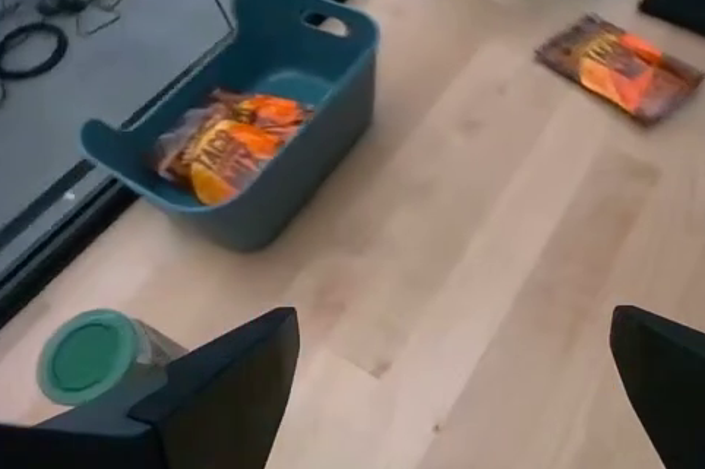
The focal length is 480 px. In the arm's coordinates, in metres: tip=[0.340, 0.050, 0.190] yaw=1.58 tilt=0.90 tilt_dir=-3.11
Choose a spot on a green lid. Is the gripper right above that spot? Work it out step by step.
Green lid: at (88, 354)
Where the gripper would land: (434, 458)
Error right in the image ≈ -0.157 m
Error up in the image ≈ 0.029 m
Image right, in the arm's axes = (cos(yaw), sin(yaw)) = (cos(1.58), sin(1.58)) = (-0.009, 1.000)
Image up, in the arm's axes = (-sin(yaw), cos(yaw)) = (-1.000, -0.009)
Move = error right × image right + error up × image up = -0.157 × (-0.009, 1.000) + 0.029 × (-1.000, -0.009) = (-0.028, -0.157) m
Target = tip + move = (0.340, 0.050) + (-0.028, -0.157) = (0.312, -0.107) m
Length of the move = √((-0.028)² + (-0.157)²) = 0.159 m
Lined up (within 0.02 m)? 0.159 ≥ 0.02, so no
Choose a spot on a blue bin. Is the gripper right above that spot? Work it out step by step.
Blue bin: at (287, 59)
Where the gripper would land: (434, 458)
Error right in the image ≈ -0.124 m
Error up in the image ≈ 0.329 m
Image right, in the arm's axes = (cos(yaw), sin(yaw)) = (cos(1.58), sin(1.58)) = (-0.009, 1.000)
Image up, in the arm's axes = (-sin(yaw), cos(yaw)) = (-1.000, -0.009)
Move = error right × image right + error up × image up = -0.124 × (-0.009, 1.000) + 0.329 × (-1.000, -0.009) = (-0.328, -0.127) m
Target = tip + move = (0.340, 0.050) + (-0.328, -0.127) = (0.012, -0.077) m
Length of the move = √((-0.328)² + (-0.127)²) = 0.352 m
Lined up (within 0.02 m)? 0.352 ≥ 0.02, so no
